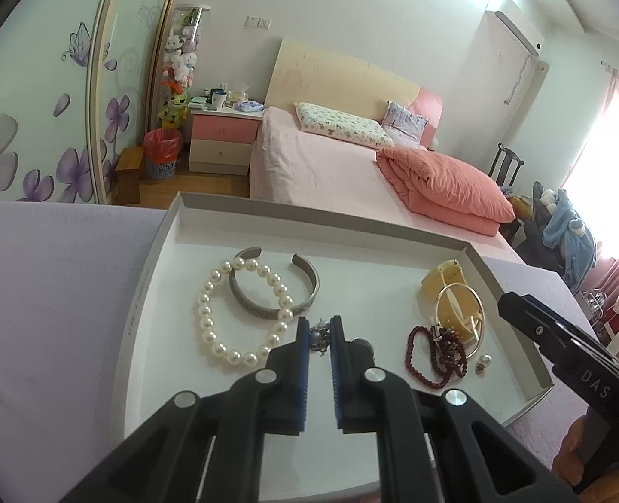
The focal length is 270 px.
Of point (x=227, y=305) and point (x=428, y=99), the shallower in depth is point (x=227, y=305).
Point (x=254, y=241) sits 22.1 cm from the camera.
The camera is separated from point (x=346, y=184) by 111.4 cm.
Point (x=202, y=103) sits 144.1 cm from the camera.
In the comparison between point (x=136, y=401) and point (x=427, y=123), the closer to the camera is point (x=136, y=401).
